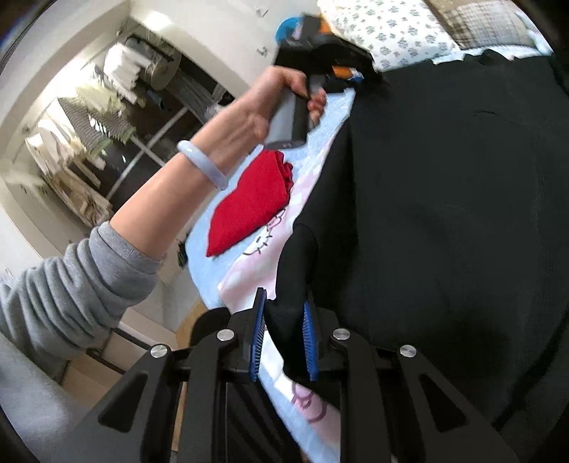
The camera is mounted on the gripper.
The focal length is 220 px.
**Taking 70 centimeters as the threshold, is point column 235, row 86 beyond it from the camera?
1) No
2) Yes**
2

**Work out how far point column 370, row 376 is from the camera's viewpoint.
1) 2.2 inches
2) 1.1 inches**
1

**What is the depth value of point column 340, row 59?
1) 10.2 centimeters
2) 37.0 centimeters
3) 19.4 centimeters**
3

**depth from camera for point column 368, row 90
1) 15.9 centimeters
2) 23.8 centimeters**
2

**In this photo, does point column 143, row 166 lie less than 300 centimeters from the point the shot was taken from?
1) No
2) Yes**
2

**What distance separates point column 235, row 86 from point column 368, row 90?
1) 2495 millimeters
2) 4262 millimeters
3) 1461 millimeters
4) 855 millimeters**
3

